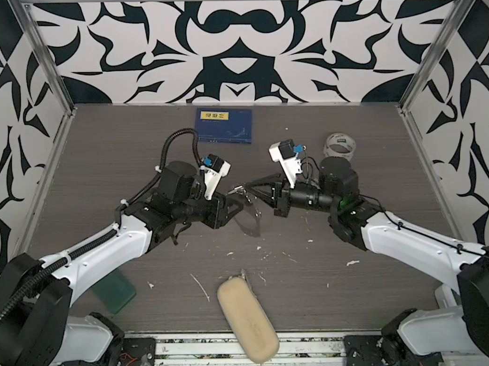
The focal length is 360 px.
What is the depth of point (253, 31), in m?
1.063
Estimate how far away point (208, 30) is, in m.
1.052
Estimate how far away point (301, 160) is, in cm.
72.0
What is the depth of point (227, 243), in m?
0.920
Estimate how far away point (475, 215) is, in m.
0.925
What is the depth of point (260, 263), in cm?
88.9
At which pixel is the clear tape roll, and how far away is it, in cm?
(335, 145), 112.2 cm
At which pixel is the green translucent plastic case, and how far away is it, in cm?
(116, 291), 83.1 cm
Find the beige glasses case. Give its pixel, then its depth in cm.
(252, 320), 76.2 cm
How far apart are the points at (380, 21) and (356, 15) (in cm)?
7.5
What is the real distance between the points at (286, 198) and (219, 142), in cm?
46.3
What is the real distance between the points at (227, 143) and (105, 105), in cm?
45.4
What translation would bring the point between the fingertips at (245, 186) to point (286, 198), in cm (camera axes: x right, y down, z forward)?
7.4, 1.5, -7.8
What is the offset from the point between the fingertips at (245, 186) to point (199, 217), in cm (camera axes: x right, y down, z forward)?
-9.7, 5.8, -4.3
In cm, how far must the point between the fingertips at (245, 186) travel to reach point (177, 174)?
18.7
